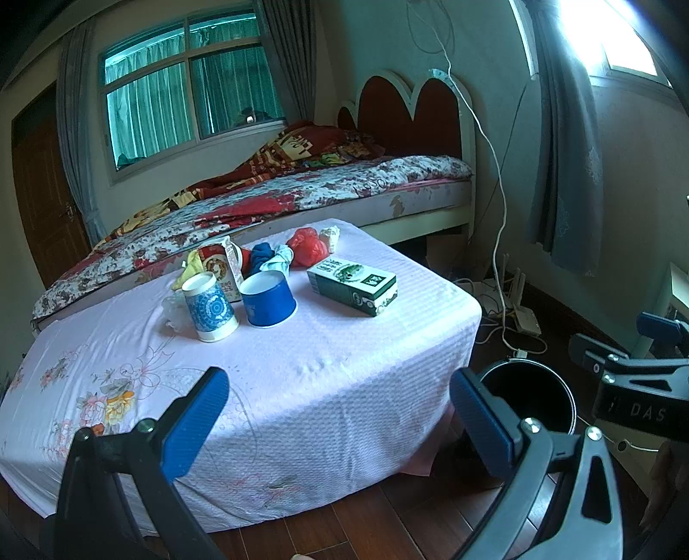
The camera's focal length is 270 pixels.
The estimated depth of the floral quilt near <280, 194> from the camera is 31 inches.
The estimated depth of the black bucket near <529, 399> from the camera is 17 inches.
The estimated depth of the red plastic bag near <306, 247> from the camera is 18 inches.
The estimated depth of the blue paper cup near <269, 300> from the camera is 14 inches.
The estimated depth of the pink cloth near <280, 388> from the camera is 10 inches.
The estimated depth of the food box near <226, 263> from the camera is 16 inches.
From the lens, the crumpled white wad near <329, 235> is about 20 inches away.
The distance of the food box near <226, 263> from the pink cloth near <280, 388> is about 9 inches.
